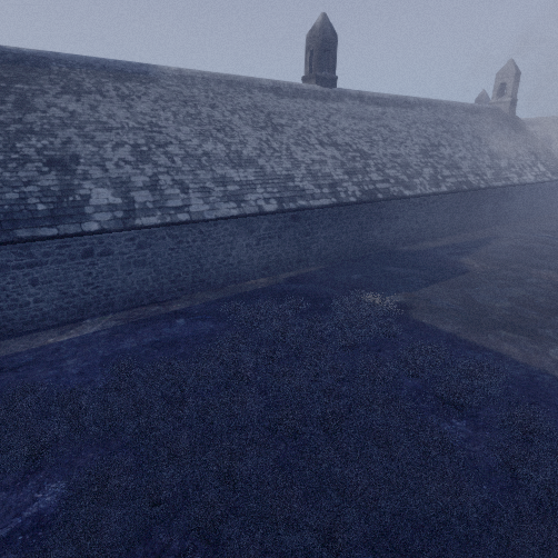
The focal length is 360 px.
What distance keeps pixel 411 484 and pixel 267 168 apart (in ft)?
42.7

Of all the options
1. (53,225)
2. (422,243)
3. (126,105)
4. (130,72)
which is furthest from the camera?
(422,243)

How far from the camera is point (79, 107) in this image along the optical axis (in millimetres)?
12715

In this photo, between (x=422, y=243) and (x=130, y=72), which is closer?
(x=130, y=72)

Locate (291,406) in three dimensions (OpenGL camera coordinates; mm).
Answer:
(222, -2475, -7151)

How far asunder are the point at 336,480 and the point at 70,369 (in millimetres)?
6788

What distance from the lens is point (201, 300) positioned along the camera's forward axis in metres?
12.9

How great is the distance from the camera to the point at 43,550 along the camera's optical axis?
4.80m

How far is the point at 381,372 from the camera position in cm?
831

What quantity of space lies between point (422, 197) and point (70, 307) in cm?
1842

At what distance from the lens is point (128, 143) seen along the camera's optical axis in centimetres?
1287

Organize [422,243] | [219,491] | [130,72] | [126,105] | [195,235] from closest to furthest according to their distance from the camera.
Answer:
[219,491], [195,235], [126,105], [130,72], [422,243]

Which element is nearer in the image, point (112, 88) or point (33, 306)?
point (33, 306)

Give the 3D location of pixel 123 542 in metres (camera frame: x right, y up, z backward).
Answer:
(-2.05, -3.45, -4.71)

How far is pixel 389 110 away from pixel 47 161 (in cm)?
2196

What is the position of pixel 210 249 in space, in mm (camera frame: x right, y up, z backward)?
(-2647, 1158, -13381)

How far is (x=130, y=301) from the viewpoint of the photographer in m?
12.1

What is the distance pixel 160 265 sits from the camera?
40.6 feet

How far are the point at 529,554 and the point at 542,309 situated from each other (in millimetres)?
9935

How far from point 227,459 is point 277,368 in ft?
8.73

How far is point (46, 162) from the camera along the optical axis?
10981 millimetres

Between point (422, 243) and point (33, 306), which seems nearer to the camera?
point (33, 306)

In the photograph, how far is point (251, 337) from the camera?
1010 centimetres
